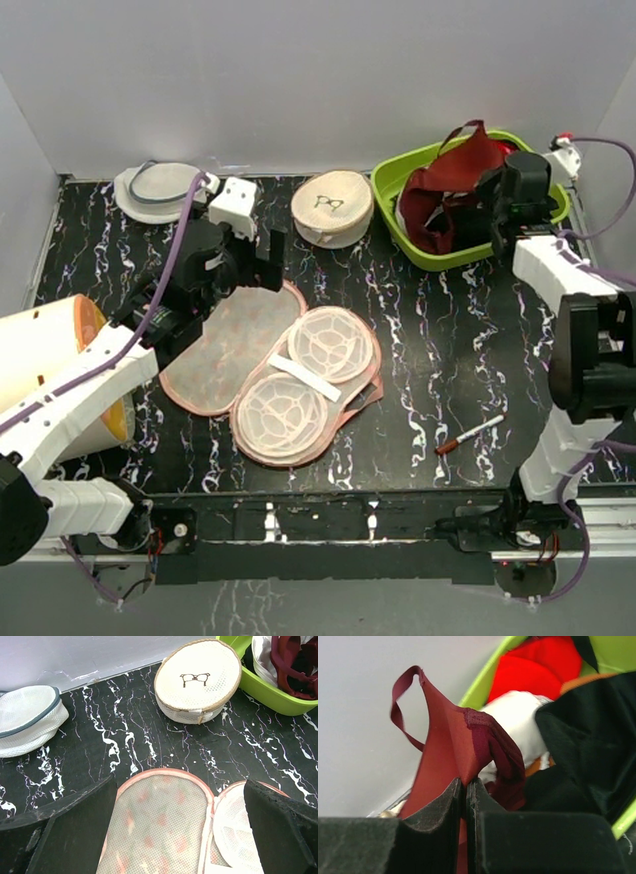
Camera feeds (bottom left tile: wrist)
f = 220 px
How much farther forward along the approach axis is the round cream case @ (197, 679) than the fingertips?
Approx. 0.277 m.

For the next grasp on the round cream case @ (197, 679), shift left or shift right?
Right.

